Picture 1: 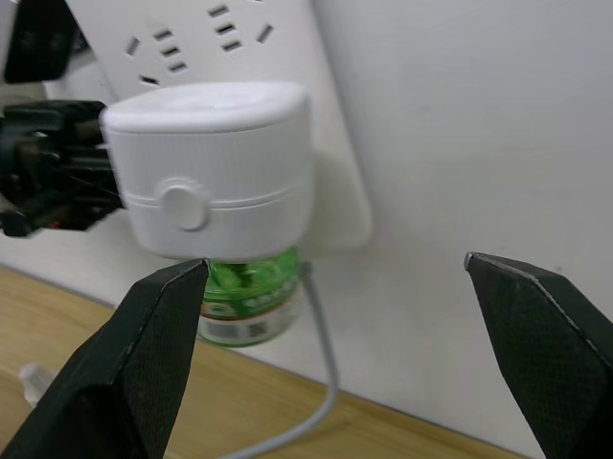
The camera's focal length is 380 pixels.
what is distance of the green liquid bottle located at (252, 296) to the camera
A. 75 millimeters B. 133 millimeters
B. 133 millimeters
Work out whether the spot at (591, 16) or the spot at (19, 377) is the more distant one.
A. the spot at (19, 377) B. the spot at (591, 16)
A. the spot at (19, 377)
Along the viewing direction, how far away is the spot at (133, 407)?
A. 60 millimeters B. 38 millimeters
A. 60 millimeters
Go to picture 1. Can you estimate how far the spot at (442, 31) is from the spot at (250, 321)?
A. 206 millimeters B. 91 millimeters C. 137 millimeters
C. 137 millimeters
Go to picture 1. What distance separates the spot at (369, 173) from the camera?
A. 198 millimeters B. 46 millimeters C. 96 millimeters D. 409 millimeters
A. 198 millimeters
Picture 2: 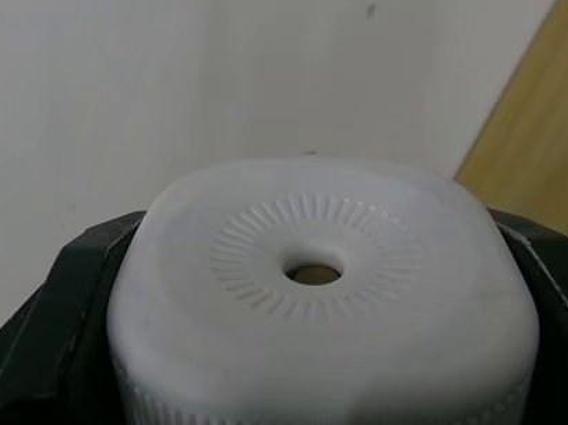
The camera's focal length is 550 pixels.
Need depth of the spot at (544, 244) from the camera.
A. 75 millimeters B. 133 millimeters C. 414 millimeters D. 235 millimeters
A. 75 millimeters
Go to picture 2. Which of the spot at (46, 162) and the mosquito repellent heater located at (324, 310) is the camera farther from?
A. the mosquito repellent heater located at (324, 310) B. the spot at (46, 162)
B. the spot at (46, 162)
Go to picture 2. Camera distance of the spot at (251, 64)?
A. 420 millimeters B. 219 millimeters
B. 219 millimeters
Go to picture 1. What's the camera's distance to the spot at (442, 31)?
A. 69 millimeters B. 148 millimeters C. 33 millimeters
B. 148 millimeters
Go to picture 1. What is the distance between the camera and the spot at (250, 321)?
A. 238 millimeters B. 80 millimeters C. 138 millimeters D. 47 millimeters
C. 138 millimeters
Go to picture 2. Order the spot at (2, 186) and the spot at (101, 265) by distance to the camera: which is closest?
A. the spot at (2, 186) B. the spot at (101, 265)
B. the spot at (101, 265)
